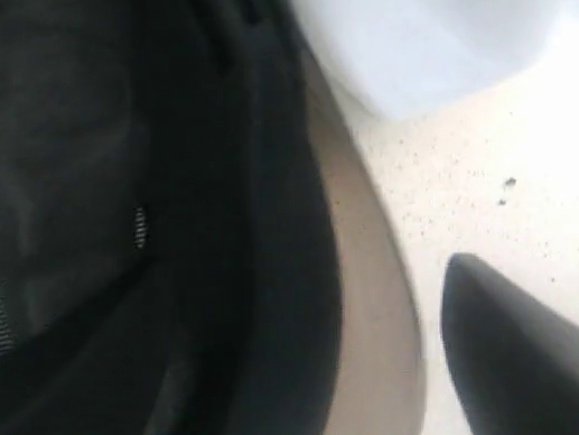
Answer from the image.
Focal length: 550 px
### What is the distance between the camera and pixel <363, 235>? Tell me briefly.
Around 25.4 centimetres.

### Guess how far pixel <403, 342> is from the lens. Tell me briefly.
Somewhere near 25.7 centimetres.

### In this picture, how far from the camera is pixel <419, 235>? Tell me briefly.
Depth: 25.8 centimetres.

